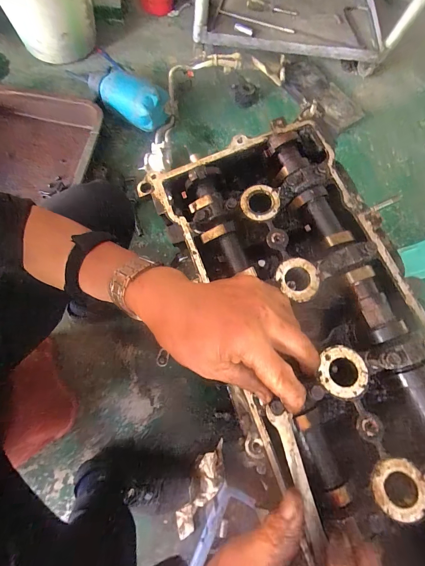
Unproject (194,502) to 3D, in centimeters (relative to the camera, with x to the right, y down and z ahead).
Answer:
(-3.9, 45.2, 68.0)

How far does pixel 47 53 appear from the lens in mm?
825

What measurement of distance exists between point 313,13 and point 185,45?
48.0 centimetres

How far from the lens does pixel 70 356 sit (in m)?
0.73

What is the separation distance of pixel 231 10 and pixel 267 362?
1281 mm

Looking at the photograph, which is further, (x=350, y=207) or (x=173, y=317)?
(x=350, y=207)

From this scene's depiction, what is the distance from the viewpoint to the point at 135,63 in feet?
3.21

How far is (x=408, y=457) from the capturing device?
0.25m

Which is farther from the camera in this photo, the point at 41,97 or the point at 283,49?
the point at 283,49

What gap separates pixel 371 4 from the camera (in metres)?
0.97

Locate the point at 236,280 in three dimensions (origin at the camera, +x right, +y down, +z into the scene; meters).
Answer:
(0.019, -0.004, 0.244)

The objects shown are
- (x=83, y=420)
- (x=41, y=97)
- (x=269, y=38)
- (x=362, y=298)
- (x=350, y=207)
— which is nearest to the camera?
(x=362, y=298)

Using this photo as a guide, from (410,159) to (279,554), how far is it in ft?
3.94

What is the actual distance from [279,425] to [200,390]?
52.8 centimetres

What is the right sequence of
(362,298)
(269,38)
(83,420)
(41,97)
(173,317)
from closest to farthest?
(173,317), (362,298), (83,420), (41,97), (269,38)

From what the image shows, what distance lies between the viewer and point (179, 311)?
0.23 m

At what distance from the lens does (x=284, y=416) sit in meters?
0.24

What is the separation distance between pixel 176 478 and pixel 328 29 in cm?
138.7

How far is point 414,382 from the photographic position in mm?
249

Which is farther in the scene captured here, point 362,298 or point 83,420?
point 83,420

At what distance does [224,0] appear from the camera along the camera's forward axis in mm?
924

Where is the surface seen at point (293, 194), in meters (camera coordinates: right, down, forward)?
(0.082, -0.092, 0.291)

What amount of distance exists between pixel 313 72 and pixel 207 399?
1.15 meters
